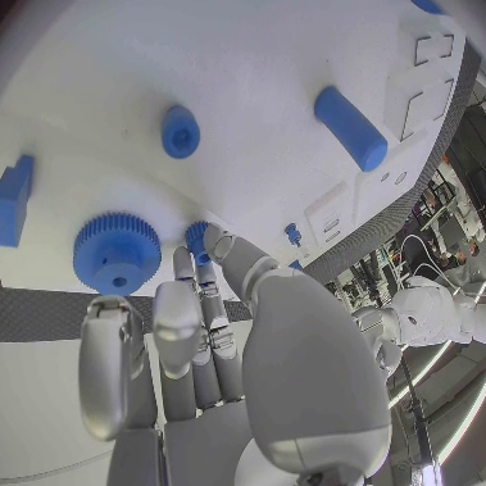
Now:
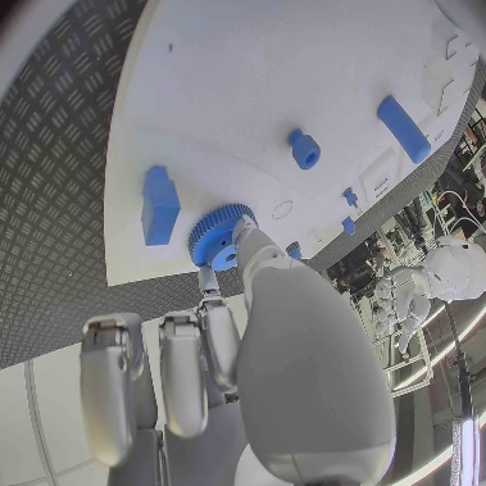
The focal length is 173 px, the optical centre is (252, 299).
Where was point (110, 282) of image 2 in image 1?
[4, 282]
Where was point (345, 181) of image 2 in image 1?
[286, 213]
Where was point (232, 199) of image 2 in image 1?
[120, 207]
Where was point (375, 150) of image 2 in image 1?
[323, 179]
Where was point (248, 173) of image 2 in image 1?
[135, 175]
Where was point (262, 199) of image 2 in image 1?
[163, 215]
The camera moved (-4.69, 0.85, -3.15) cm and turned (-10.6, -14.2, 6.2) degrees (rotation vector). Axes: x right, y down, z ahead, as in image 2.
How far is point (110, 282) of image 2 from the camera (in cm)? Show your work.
Same point in image 1: (4, 282)
Lens distortion: too large to triangulate
Depth by eye ≈ 11.7 cm
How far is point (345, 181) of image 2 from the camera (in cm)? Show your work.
Same point in image 1: (286, 213)
Lens distortion: too large to triangulate
Depth by eye ≈ 16.5 cm
